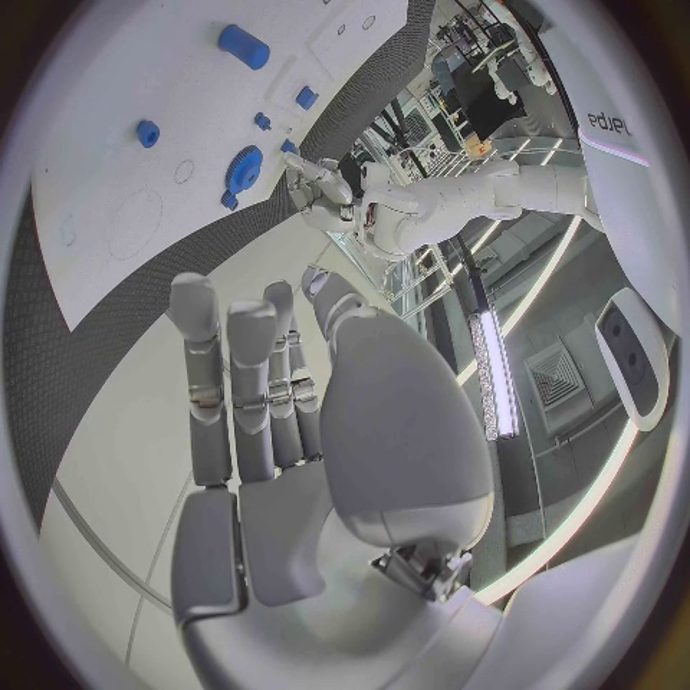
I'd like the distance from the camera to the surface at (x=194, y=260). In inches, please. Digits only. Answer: 10.9
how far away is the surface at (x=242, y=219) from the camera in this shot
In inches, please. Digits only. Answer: 13.5
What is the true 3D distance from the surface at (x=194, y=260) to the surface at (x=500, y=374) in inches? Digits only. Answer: 33.4
